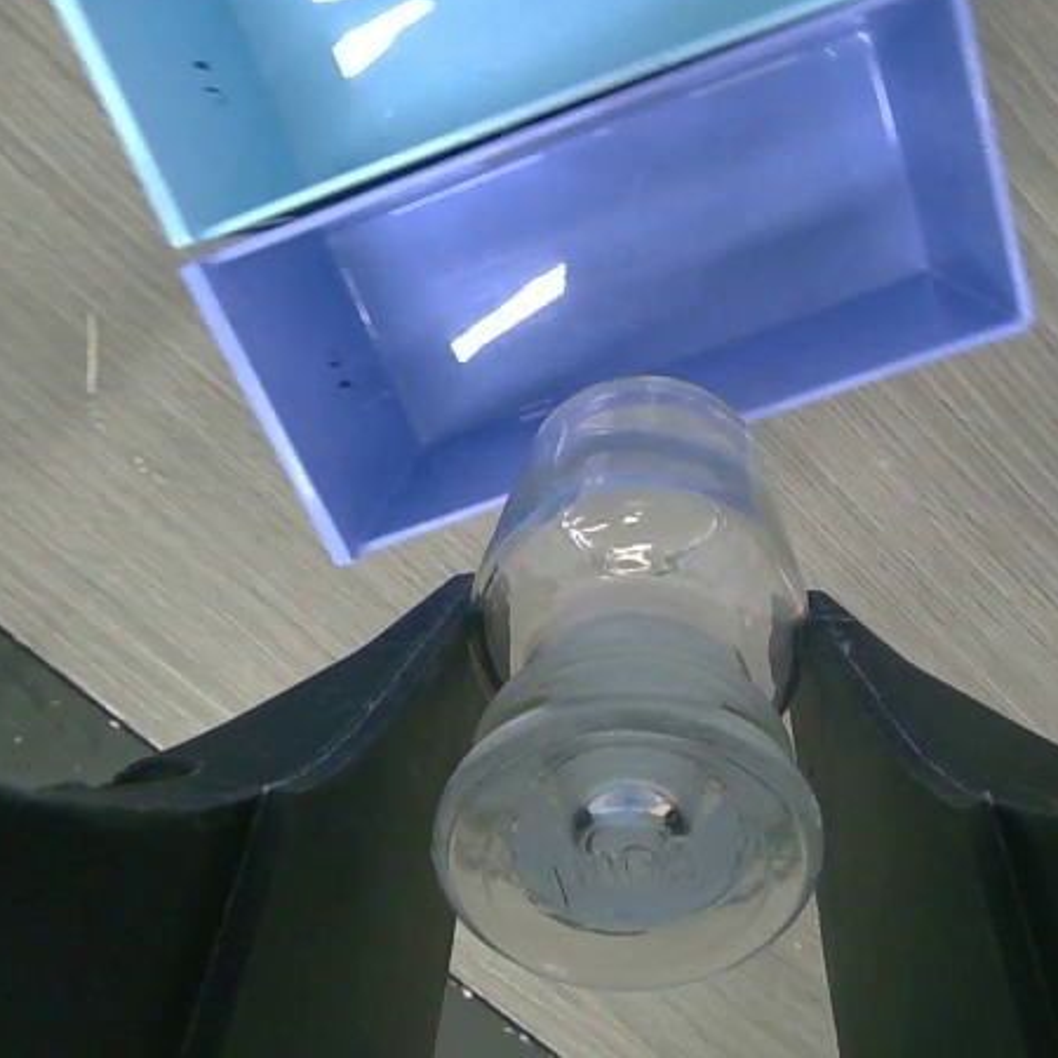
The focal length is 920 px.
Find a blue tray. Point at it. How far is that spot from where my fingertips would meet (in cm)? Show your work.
Where the fingertips would meet: at (637, 604), depth: about 14.9 cm
Blue tray: at (769, 224), depth: about 25.8 cm
Ahead = object depth - fingertip depth = 25.8 - 14.9 = 10.9 cm
Right of the fingertips: about 3.5 cm
Down from the fingertips: about -9.3 cm
Straight-line distance = sqrt(ahead^2 + right^2 + down^2) = sqrt(10.9^2 + 3.5^2 + (-9.3)^2) = 14.7 cm
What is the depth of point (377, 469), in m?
0.244
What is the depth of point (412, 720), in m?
0.092
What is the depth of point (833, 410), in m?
0.277
